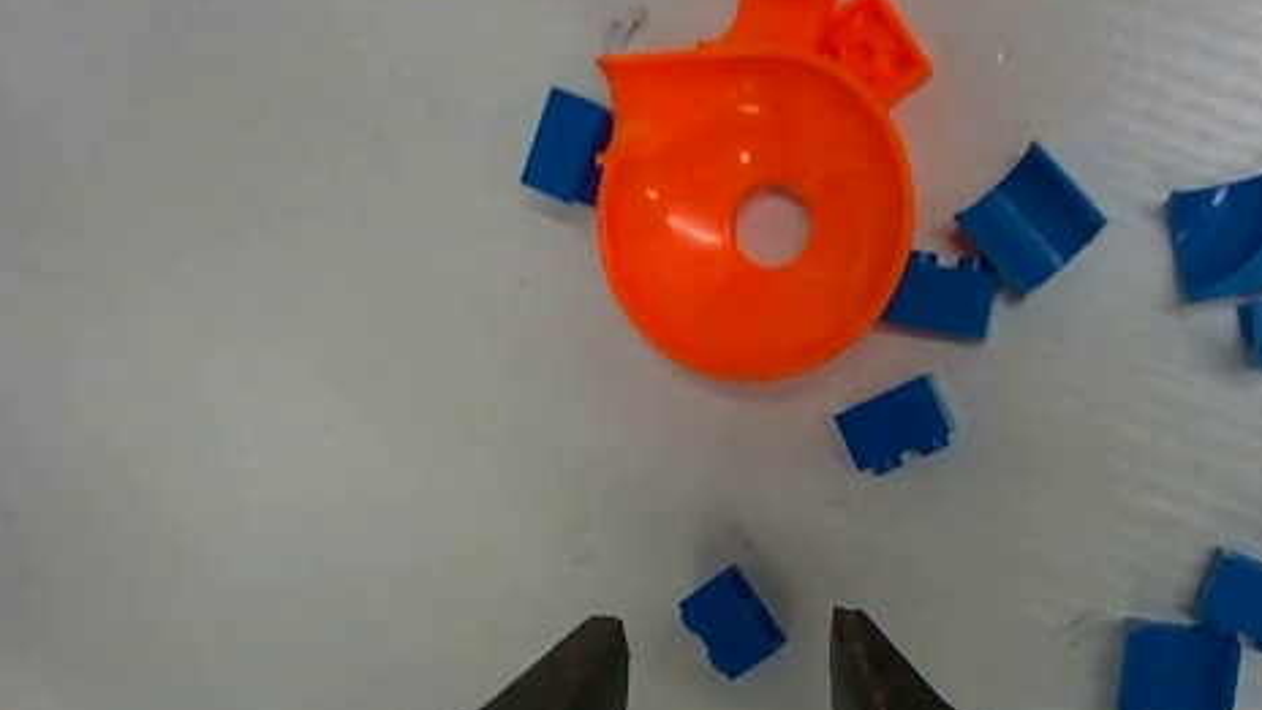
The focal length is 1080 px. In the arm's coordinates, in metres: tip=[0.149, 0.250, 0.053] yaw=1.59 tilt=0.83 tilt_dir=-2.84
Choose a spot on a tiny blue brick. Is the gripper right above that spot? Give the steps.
Tiny blue brick: at (732, 621)
Spot straight below the gripper: (791, 597)
Error right in the image ≈ -0.009 m
Error up in the image ≈ -0.004 m
Image right, in the arm's axes = (cos(yaw), sin(yaw)) = (cos(1.59), sin(1.59)) = (-0.019, 1.000)
Image up, in the arm's axes = (-sin(yaw), cos(yaw)) = (-1.000, -0.019)
Move = error right × image right + error up × image up = -0.009 × (-0.019, 1.000) + (-0.004) × (-1.000, -0.019) = (0.004, -0.009) m
Target = tip + move = (0.149, 0.250) + (0.004, -0.009) = (0.153, 0.241) m
Distance to move = √(0.004² + (-0.009)²) = 0.010 m
Lined up (within 0.02 m)? 0.010 < 0.02, so yes
